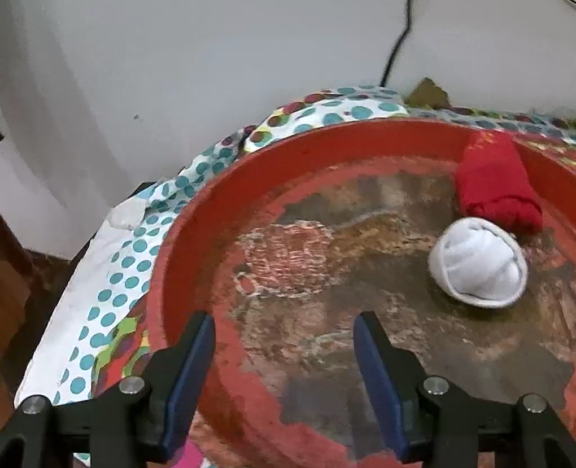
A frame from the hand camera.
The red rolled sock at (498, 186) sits 21 cm from the camera.
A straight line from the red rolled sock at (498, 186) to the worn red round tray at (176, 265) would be 22 cm long.
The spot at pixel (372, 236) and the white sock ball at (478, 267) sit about 9 cm from each other.
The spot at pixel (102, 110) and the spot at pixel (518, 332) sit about 74 cm from each other.
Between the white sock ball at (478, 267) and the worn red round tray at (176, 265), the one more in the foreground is the white sock ball.
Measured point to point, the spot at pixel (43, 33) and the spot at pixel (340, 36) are 61 cm apart.
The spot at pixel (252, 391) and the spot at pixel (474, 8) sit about 47 cm from each other.
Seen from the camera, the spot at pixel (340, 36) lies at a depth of 41 cm.
